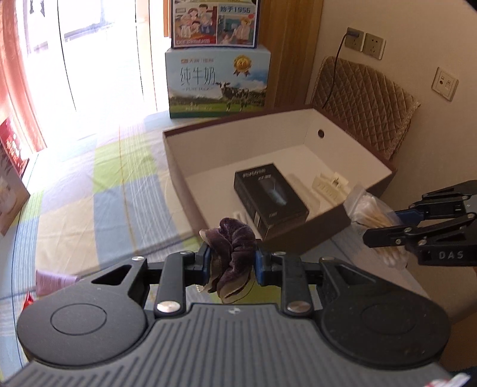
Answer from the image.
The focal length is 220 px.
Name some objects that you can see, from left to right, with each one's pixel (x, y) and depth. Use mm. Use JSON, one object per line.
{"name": "open white storage box", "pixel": [204, 158], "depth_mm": 432}
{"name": "blue milk carton box", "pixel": [211, 82], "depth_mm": 544}
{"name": "black product box", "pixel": [274, 207], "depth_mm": 346}
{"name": "white wall socket", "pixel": [356, 43], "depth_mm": 619}
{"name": "white wall socket", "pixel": [373, 45], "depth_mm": 564}
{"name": "brown quilted chair", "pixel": [375, 110], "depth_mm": 635}

